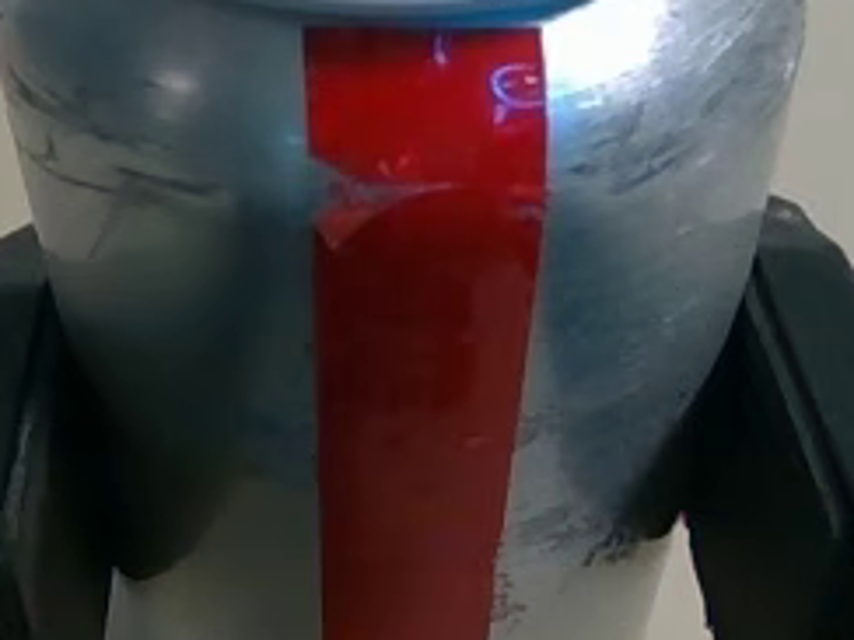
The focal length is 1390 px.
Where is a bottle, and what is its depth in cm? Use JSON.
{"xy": [397, 159], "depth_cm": 7.1}
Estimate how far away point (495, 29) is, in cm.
7.1
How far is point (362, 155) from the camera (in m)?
0.071
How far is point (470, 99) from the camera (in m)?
0.071
